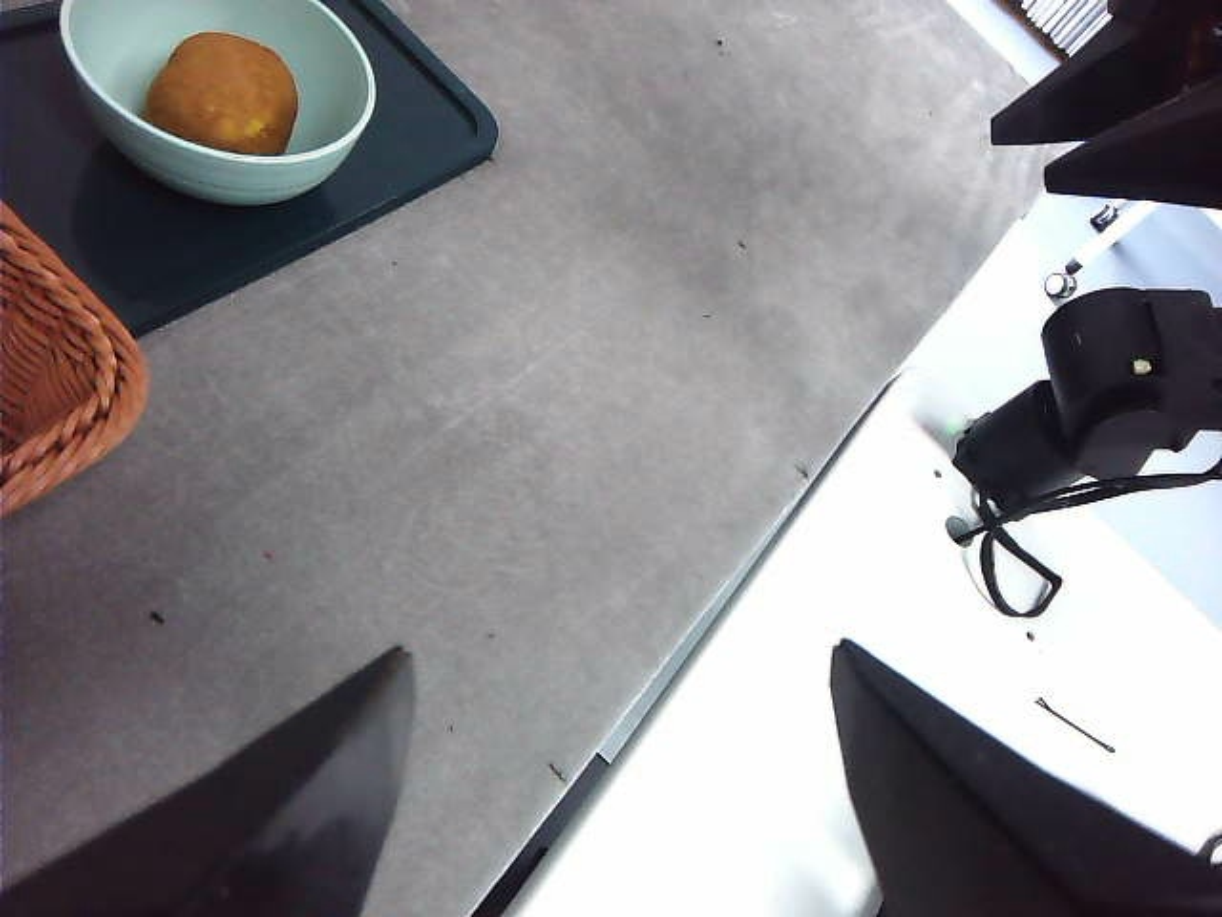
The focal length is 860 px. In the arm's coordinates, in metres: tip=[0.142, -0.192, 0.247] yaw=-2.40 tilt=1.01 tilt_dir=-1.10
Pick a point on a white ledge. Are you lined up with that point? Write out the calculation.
White ledge: pixel (917, 633)
Going straight down, the gripper lands at: (376, 894)
Offset right in the picture ≈ 0.262 m
Offset up in the picture ≈ 0.137 m
Picture right, in the arm's axes = (cos(yaw), sin(yaw)) = (cos(-2.40), sin(-2.40)) = (-0.737, -0.675)
Picture up, in the arm's axes = (-sin(yaw), cos(yaw)) = (0.675, -0.737)
Move = offset right × picture right + offset up × picture up = 0.262 × (-0.737, -0.675) + 0.137 × (0.675, -0.737) = (-0.101, -0.278) m
Target = tip + move = (0.142, -0.192) + (-0.101, -0.278) = (0.041, -0.470) m
Length of the move = √((-0.101)² + (-0.278)²) = 0.296 m
Lined up (within 0.02 m)? 0.296 ≥ 0.02, so no
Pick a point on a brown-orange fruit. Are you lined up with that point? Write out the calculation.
Brown-orange fruit: pixel (222, 92)
Going straight down, the gripper lands at: (376, 894)
Offset right in the picture ≈ -0.118 m
Offset up in the picture ≈ 0.289 m
Picture right, in the arm's axes = (cos(yaw), sin(yaw)) = (cos(-2.40), sin(-2.40)) = (-0.737, -0.675)
Picture up, in the arm's axes = (-sin(yaw), cos(yaw)) = (0.675, -0.737)
Move = offset right × picture right + offset up × picture up = -0.118 × (-0.737, -0.675) + 0.289 × (0.675, -0.737) = (0.282, -0.133) m
Target = tip + move = (0.142, -0.192) + (0.282, -0.133) = (0.424, -0.325) m
Length of the move = √(0.282² + (-0.133)²) = 0.312 m
Lined up (within 0.02 m)? 0.312 ≥ 0.02, so no
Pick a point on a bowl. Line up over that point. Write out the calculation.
Bowl: pixel (289, 170)
Going straight down, the gripper lands at: (376, 894)
Offset right in the picture ≈ -0.085 m
Offset up in the picture ≈ 0.253 m
Picture right, in the arm's axes = (cos(yaw), sin(yaw)) = (cos(-2.40), sin(-2.40)) = (-0.737, -0.675)
Picture up, in the arm's axes = (-sin(yaw), cos(yaw)) = (0.675, -0.737)
Move = offset right × picture right + offset up × picture up = -0.085 × (-0.737, -0.675) + 0.253 × (0.675, -0.737) = (0.233, -0.129) m
Target = tip + move = (0.142, -0.192) + (0.233, -0.129) = (0.375, -0.321) m
Length of the move = √(0.233² + (-0.129)²) = 0.266 m
Already lined up (within 0.02 m)? 0.266 ≥ 0.02, so no
